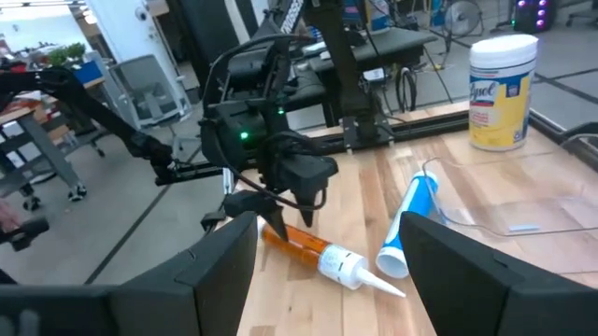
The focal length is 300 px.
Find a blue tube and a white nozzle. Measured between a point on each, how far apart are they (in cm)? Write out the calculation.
Blue tube: pixel (391, 262), depth ≈ 42.8 cm
White nozzle: pixel (366, 276), depth ≈ 41.8 cm
Offset across the image ≈ 4.0 cm
Depth offset = 42.8 − 41.8 = 1.0 cm
Distance = √(offset across the image² + depth offset²) = √(4.0² + 1.0²) = 4.1 cm
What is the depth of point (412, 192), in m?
0.53
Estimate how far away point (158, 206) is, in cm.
262.0
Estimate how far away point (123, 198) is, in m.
2.92
